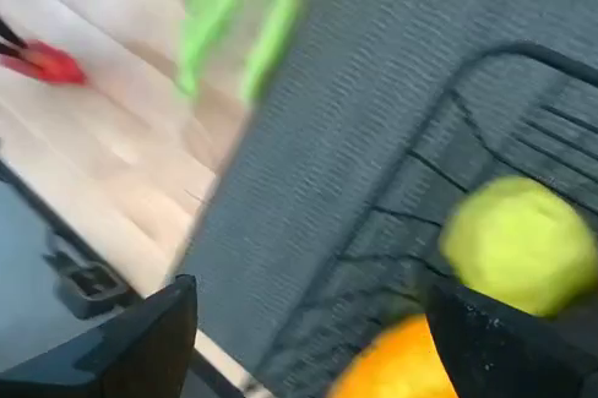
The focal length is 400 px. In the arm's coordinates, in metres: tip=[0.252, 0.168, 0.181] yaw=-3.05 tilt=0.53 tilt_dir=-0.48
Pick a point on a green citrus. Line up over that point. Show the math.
Green citrus: at (522, 245)
Where the gripper would land: (416, 229)
Offset right in the image ≈ 0.059 m
Offset up in the image ≈ 0.001 m
Image right, in the arm's axes = (cos(yaw), sin(yaw)) = (cos(-3.05), sin(-3.05)) = (-0.996, -0.091)
Image up, in the arm's axes = (-sin(yaw), cos(yaw)) = (0.091, -0.996)
Move = offset right × image right + offset up × image up = 0.059 × (-0.996, -0.091) + 0.001 × (0.091, -0.996) = (-0.059, -0.006) m
Goal = tip + move = (0.252, 0.168) + (-0.059, -0.006) = (0.193, 0.162) m
Distance to move = √((-0.059)² + (-0.006)²) = 0.059 m
Lined up before moving (within 0.02 m)? 0.059 ≥ 0.02, so no
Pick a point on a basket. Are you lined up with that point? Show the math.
Basket: at (577, 123)
Where the gripper would land: (416, 229)
Offset right in the image ≈ 0.092 m
Offset up in the image ≈ 0.069 m
Image right, in the arm's axes = (cos(yaw), sin(yaw)) = (cos(-3.05), sin(-3.05)) = (-0.996, -0.091)
Image up, in the arm's axes = (-sin(yaw), cos(yaw)) = (0.091, -0.996)
Move = offset right × image right + offset up × image up = 0.092 × (-0.996, -0.091) + 0.069 × (0.091, -0.996) = (-0.085, -0.077) m
Goal = tip + move = (0.252, 0.168) + (-0.085, -0.077) = (0.167, 0.091) m
Distance to move = √((-0.085)² + (-0.077)²) = 0.115 m
Lined up (within 0.02 m)? 0.115 ≥ 0.02, so no
